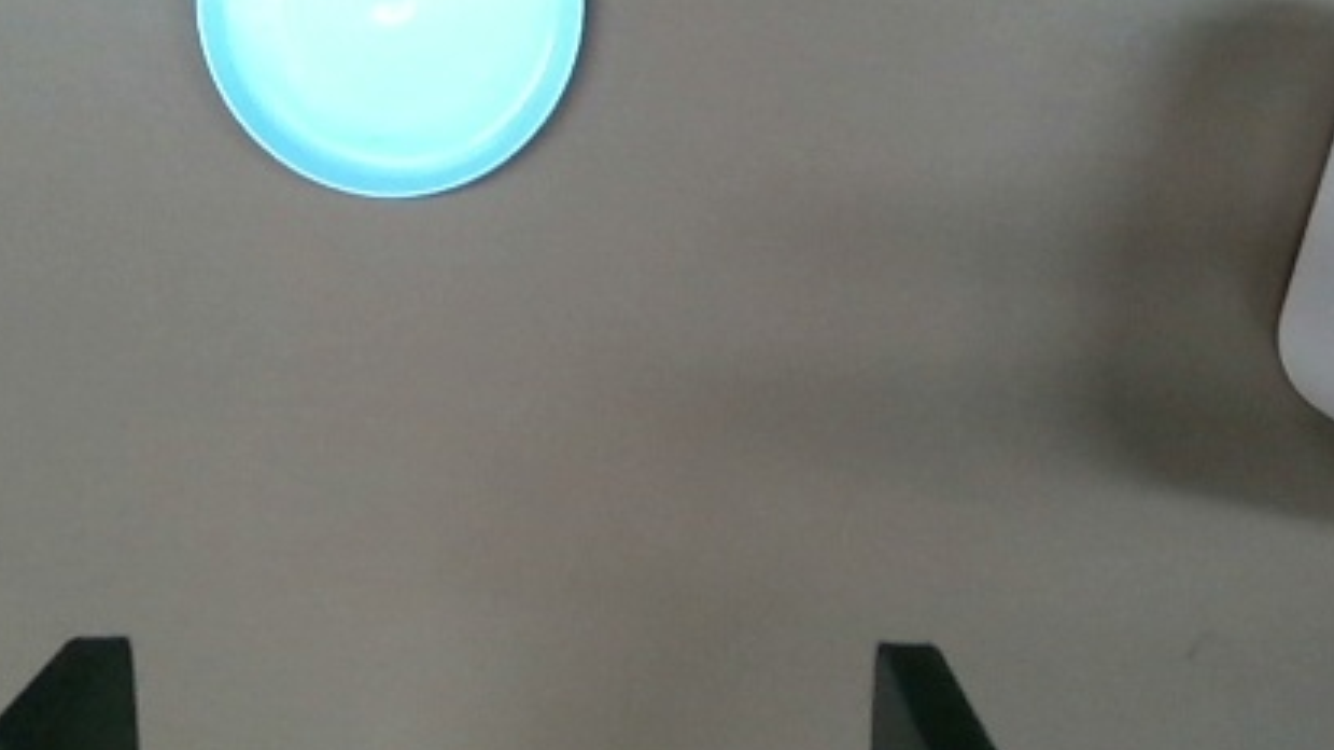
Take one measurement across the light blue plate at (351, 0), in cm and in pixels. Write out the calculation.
Actual span ≈ 18.4 cm
Edges: (198, 0), (583, 0)
Apparent span = 583 − 198 = 385 px
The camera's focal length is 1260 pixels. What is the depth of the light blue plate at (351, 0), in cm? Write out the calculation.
Distance = focal length × actual span ÷ apparent span = 1260 × 18.4 ÷ 385 = 60.2 cm
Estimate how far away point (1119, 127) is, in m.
0.625
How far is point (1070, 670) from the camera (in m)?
0.672
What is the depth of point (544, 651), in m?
0.670
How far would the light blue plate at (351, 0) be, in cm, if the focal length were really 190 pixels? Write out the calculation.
Distance = focal length × actual span ÷ apparent span = 190 × 18.4 ÷ 385 = 9.1 cm
